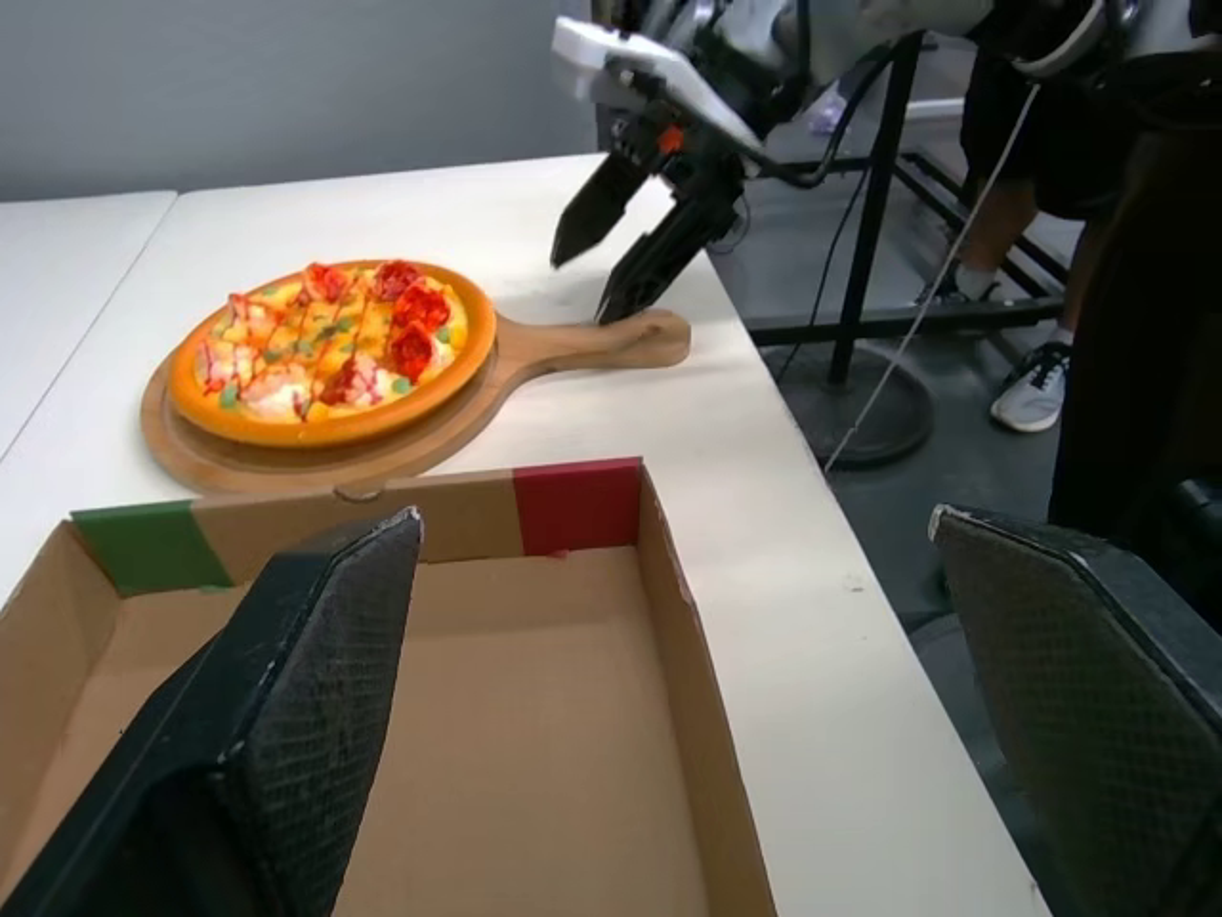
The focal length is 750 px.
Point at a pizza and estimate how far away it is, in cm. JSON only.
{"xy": [337, 342], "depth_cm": 38.4}
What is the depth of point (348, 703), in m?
0.074
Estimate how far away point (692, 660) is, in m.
0.235
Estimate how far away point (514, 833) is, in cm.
23.0
